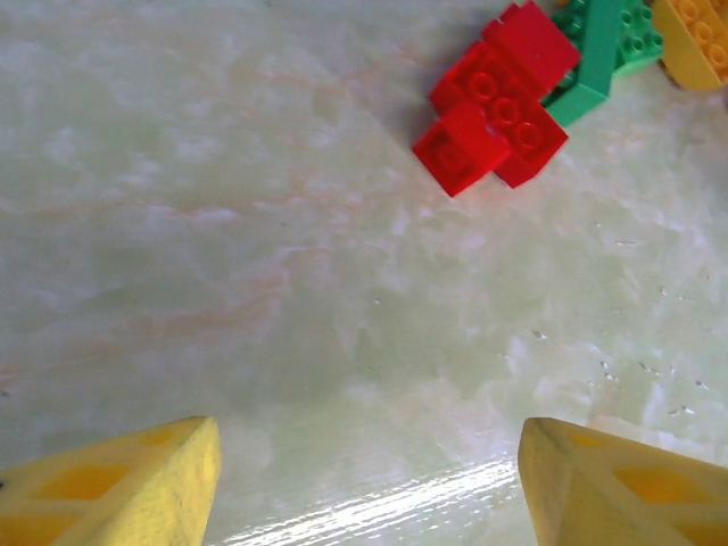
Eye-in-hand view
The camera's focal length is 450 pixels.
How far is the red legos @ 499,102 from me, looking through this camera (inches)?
8.4 in
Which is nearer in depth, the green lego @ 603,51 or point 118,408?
point 118,408
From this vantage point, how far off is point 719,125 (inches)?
11.2 in
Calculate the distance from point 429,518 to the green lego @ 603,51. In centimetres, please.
23.8 cm
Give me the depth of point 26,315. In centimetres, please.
16.2 cm
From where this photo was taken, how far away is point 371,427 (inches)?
7.5 in
